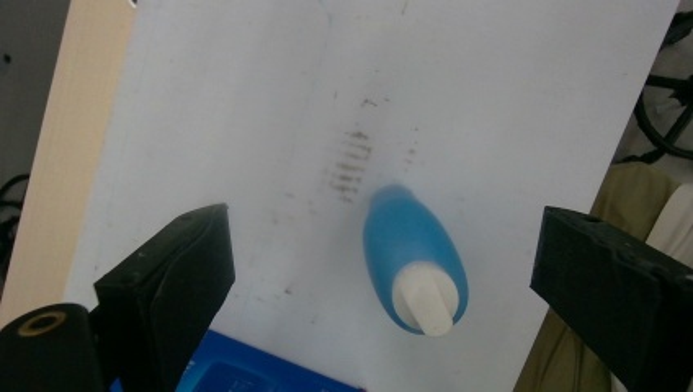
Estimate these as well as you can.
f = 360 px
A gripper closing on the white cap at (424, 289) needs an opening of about 3.2 cm.
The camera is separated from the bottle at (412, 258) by 19.2 cm.
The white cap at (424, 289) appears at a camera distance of 17.3 cm.
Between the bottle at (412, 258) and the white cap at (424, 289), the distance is 2.3 cm.
